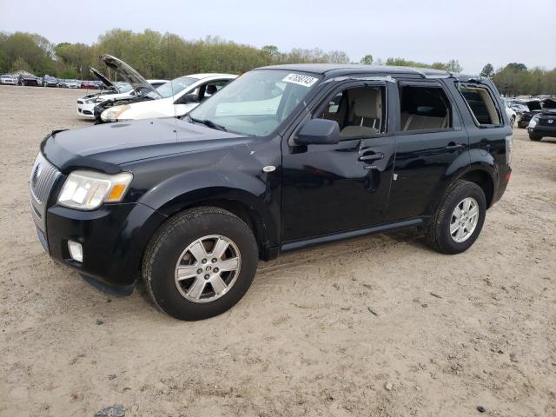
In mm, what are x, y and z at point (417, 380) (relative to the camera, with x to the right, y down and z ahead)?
(862, 1060, 2895)

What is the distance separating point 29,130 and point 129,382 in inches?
459

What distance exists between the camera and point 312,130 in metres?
3.44

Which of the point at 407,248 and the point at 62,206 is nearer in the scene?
the point at 62,206

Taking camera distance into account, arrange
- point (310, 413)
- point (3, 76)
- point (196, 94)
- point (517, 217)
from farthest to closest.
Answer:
point (3, 76) → point (196, 94) → point (517, 217) → point (310, 413)

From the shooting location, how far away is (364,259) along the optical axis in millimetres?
4711

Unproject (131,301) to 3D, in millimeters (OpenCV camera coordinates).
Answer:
(-1130, 721, 3617)

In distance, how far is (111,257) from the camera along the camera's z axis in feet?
9.73

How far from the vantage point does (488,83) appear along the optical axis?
200 inches

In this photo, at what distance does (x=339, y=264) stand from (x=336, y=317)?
1.01m

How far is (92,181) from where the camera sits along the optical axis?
2951 millimetres

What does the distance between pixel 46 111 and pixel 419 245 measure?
18.2 m

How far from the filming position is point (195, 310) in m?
3.30

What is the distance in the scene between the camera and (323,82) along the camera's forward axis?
150 inches

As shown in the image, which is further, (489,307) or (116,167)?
(489,307)

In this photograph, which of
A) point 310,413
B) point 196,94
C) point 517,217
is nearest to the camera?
point 310,413

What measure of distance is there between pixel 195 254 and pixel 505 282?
2963 mm

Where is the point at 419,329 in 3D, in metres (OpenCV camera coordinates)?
(1.05, 0.90, 3.47)

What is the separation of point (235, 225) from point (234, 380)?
3.42 feet

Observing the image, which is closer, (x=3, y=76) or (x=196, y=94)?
(x=196, y=94)

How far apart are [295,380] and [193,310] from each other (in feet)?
2.96

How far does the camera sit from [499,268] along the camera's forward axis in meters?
4.71

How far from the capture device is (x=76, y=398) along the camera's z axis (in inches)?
102
